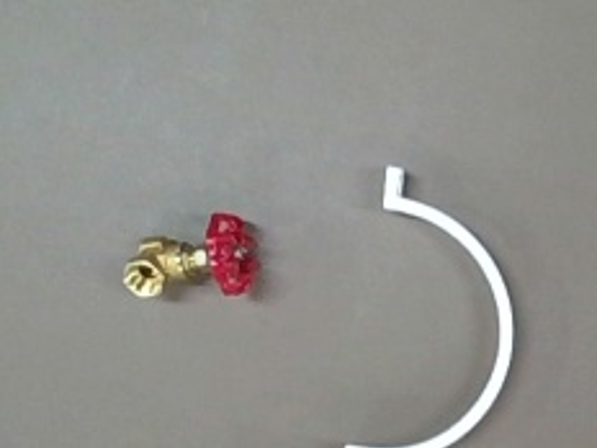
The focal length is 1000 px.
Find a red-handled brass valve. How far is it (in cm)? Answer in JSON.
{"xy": [230, 258], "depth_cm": 59.6}
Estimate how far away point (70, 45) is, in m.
0.635
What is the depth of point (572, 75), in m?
0.610
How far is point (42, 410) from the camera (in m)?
0.654
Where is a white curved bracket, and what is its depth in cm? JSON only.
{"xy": [394, 202], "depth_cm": 60.9}
